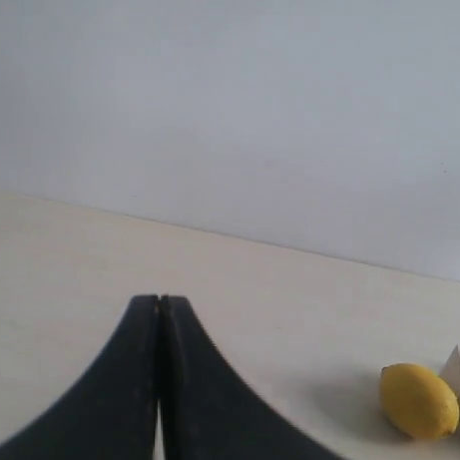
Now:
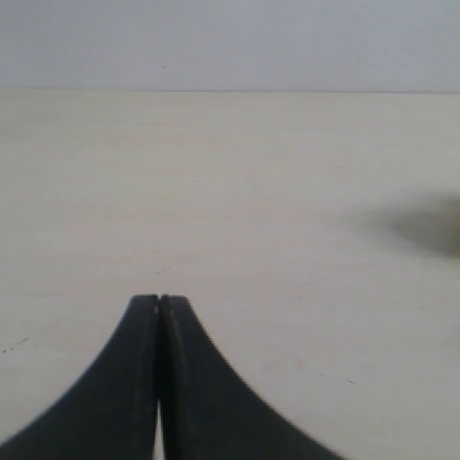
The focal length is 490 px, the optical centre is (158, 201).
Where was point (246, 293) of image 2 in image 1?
hidden
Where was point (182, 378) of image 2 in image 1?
on the gripper
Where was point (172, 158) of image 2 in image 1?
[129, 289]
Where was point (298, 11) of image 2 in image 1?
[260, 175]
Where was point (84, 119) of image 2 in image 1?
[55, 232]
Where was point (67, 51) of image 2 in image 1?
[53, 166]
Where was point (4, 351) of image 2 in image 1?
out of view
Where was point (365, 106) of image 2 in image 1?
[307, 266]
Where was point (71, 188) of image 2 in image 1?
[31, 305]
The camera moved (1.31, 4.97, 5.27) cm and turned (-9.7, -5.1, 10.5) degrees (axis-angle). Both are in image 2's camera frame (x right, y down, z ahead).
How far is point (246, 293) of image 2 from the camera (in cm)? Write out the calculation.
In image 1: hidden, so can't triangulate
Depth by eye ≈ 35.6 cm
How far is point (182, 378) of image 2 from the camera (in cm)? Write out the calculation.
In image 1: it moves with the camera, so can't triangulate
Depth by eye ≈ 8.0 cm
